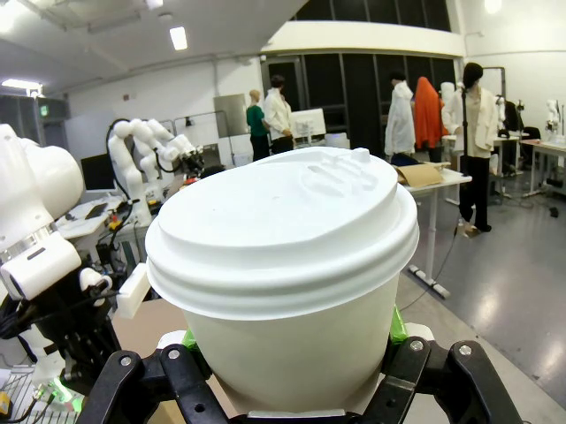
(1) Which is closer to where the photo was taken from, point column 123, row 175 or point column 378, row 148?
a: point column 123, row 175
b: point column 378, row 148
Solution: a
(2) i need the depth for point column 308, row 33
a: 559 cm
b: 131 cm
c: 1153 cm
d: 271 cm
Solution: a
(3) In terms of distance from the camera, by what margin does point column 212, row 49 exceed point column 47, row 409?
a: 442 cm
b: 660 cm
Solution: a
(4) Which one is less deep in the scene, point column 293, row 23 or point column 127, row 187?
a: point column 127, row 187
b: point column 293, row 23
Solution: a
